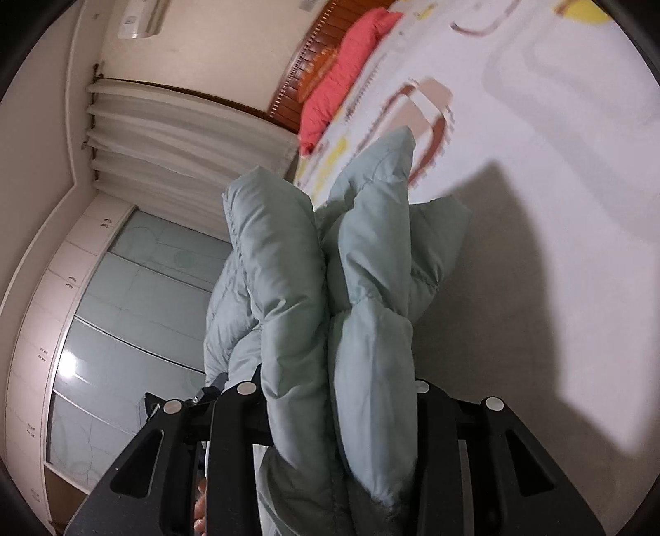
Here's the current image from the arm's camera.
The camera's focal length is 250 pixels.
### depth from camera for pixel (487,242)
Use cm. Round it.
11 centimetres

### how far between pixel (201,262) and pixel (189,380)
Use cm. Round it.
114 centimetres

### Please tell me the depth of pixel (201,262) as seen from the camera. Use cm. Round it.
227 centimetres

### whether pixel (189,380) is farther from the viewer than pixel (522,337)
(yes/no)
yes

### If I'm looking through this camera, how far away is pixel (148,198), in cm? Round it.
195 centimetres

